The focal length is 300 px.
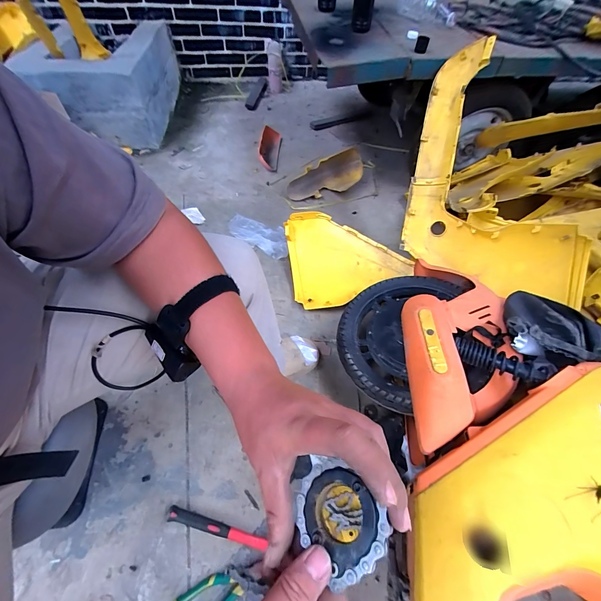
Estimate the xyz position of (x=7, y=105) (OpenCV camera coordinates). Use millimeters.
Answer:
(-193, -129, 198)

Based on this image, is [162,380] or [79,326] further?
[162,380]

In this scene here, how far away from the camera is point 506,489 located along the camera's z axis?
45.9cm

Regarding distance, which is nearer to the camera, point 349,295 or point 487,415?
point 487,415

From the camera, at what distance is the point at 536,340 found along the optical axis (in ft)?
1.911

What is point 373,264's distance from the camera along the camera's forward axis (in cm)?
97.7

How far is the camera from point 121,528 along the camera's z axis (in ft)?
2.091

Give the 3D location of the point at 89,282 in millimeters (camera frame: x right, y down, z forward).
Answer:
(-253, -21, 359)

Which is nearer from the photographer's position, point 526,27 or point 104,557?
point 104,557

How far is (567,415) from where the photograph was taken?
48.4 cm

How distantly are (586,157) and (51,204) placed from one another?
1.543 metres

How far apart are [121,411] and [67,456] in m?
0.442

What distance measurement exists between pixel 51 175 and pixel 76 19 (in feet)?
5.553

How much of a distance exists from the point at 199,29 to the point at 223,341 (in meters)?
1.998

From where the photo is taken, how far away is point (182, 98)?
1612mm

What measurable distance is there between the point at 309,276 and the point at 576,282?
69.7 centimetres

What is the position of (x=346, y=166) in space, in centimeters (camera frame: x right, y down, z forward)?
(19.4, -55.9, 125.6)

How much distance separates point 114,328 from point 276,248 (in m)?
0.775

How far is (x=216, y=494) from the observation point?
685mm

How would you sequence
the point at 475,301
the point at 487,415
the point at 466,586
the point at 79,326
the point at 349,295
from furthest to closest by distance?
1. the point at 349,295
2. the point at 475,301
3. the point at 487,415
4. the point at 466,586
5. the point at 79,326

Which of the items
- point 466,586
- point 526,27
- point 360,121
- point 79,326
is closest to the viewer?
point 79,326

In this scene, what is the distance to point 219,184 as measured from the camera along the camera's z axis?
50.66 inches

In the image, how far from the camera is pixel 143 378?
1.426 feet
